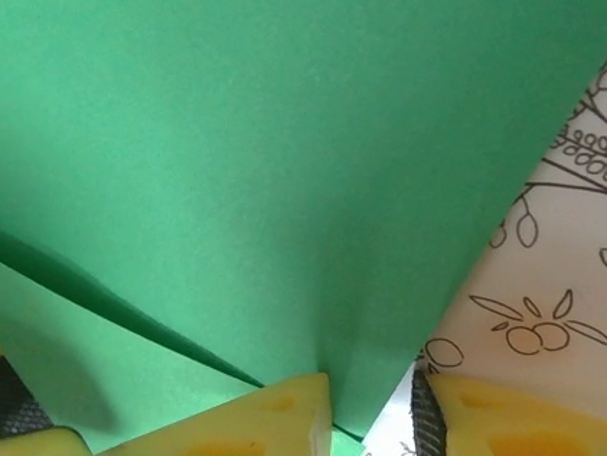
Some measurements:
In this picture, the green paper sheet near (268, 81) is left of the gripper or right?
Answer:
left
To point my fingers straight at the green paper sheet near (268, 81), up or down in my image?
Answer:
up
